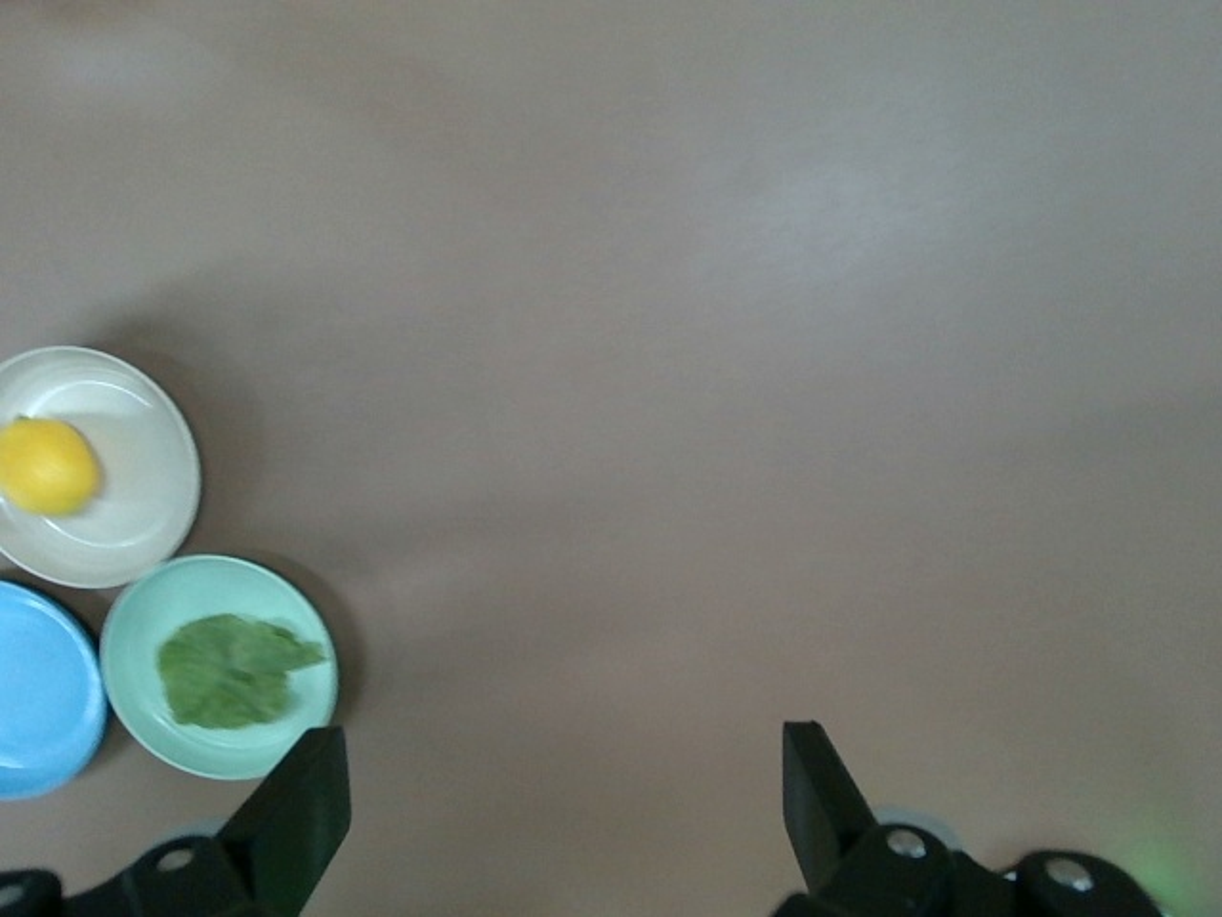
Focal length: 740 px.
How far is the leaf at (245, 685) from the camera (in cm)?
62.5
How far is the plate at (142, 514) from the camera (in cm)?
60.8
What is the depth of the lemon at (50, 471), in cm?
60.0
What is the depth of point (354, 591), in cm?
62.3
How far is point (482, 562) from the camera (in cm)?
61.5
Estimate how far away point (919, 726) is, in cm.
62.0
